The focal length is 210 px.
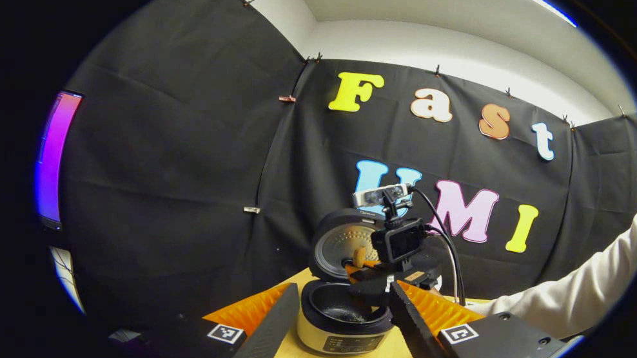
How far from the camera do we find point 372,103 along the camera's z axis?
3.727ft

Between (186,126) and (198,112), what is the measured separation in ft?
0.29

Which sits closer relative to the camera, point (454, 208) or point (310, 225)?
point (454, 208)

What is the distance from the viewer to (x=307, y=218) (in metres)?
1.13

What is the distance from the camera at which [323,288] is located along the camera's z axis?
482 millimetres

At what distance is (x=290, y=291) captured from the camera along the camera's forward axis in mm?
134

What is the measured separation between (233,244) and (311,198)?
0.52 meters

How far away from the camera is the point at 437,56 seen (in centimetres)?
104.6

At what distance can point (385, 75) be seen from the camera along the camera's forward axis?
1142mm

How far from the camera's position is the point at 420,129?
1.00 m

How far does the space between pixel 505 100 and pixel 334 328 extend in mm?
1504

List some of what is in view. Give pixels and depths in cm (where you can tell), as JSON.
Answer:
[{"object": "rice cooker", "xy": [338, 328], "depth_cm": 31.3}, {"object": "spoon bowl", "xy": [358, 257]}]

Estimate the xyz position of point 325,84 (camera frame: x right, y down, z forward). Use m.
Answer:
(0.022, -0.722, 1.267)

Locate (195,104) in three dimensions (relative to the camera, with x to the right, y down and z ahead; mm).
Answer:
(-528, -356, 710)

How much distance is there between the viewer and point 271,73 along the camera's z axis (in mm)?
1067

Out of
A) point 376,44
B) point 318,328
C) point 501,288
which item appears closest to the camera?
point 318,328

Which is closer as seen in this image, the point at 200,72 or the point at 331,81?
the point at 200,72

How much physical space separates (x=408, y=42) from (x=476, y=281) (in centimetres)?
187.6
